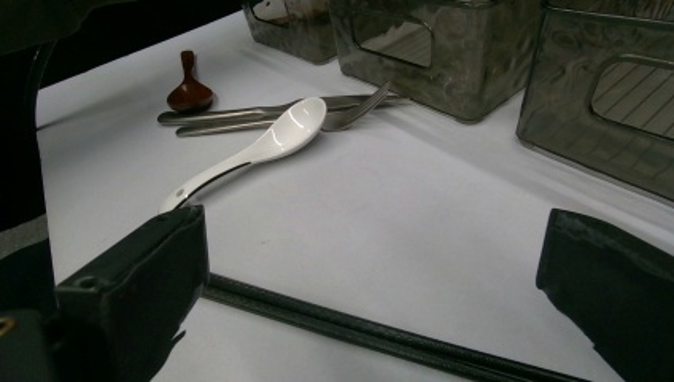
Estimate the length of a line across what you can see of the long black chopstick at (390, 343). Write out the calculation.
Real size ≈ 1.0 cm
Edges: (388, 353), (395, 328)
Apparent size = √((395 - 388)² + (353 - 328)²) = 26 px
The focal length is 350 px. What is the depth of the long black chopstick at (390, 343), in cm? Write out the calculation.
Depth = focal length × real size / apparent size = 350 × 1.0 / 26 = 13.5 cm
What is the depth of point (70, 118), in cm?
38.0
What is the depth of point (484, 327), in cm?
13.9
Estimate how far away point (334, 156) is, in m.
0.24
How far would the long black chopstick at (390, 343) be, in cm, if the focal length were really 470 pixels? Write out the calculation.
Depth = focal length × real size / apparent size = 470 × 1.0 / 26 = 18.1 cm
